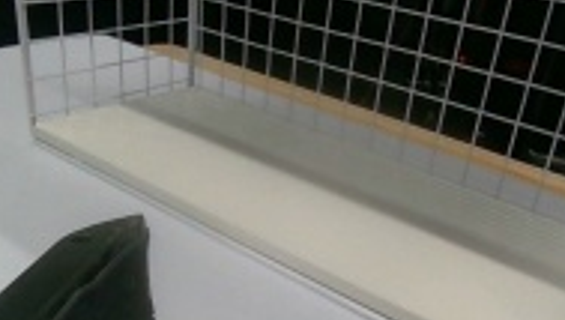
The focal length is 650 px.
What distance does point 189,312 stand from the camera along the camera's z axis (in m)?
0.313

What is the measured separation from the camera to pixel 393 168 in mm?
453

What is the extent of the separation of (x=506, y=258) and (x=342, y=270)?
98 millimetres

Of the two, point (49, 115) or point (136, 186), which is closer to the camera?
point (136, 186)

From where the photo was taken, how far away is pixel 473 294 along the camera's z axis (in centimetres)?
31.9

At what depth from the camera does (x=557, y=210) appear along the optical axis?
0.458 m

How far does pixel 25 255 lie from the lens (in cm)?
34.7

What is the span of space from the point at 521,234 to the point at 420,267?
3.25 inches

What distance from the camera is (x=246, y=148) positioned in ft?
1.530

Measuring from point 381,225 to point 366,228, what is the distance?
10 millimetres

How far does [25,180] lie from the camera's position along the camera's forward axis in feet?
1.397

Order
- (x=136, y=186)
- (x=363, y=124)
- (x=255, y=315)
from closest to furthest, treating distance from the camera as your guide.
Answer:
(x=255, y=315)
(x=136, y=186)
(x=363, y=124)

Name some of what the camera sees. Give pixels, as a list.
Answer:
- rack [411, 94]

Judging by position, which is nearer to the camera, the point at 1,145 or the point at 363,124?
the point at 1,145

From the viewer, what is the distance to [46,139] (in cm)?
46.6

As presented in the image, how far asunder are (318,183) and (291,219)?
0.167ft

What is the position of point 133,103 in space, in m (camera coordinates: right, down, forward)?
(-0.117, -0.044, 0.530)

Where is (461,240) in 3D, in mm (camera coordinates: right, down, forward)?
(104, 47, 366)
